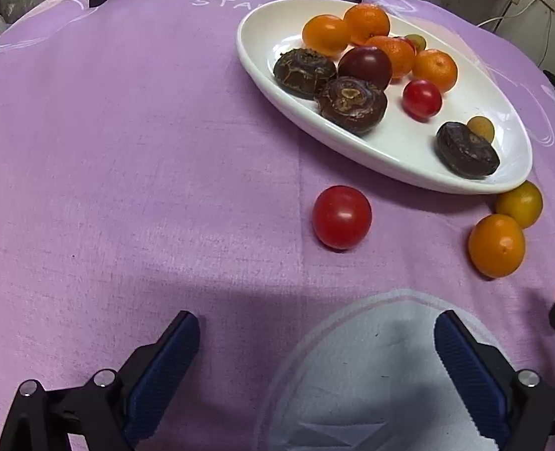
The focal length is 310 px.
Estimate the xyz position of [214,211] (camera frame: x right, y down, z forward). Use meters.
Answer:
(-0.031, -0.007, 0.149)

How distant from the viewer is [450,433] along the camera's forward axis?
0.350ft

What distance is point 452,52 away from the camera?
10.11 inches

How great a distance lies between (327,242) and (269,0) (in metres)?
0.302

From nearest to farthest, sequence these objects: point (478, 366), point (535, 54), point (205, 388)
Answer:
point (478, 366) < point (205, 388) < point (535, 54)

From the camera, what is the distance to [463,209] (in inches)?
7.00

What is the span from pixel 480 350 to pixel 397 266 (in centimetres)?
7.6

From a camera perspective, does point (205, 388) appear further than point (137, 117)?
No

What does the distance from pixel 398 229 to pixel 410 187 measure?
0.115ft

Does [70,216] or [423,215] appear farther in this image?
[423,215]

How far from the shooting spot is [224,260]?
138mm

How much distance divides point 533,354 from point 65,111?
1.155 ft

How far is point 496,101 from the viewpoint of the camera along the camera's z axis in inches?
8.95

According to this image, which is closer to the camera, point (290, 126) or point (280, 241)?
point (280, 241)

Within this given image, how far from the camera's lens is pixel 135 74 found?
0.631 feet

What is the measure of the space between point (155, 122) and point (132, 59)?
8.6 cm

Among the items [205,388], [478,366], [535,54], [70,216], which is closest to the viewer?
[478,366]

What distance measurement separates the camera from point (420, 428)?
0.108 m

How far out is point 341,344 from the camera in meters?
0.126

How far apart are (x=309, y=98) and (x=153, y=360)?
6.86 inches

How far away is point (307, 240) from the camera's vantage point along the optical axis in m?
0.149

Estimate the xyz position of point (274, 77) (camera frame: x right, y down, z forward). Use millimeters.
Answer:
(-5, -101, 194)

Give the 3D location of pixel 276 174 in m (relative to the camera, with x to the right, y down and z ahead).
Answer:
(-0.001, -0.028, 0.165)
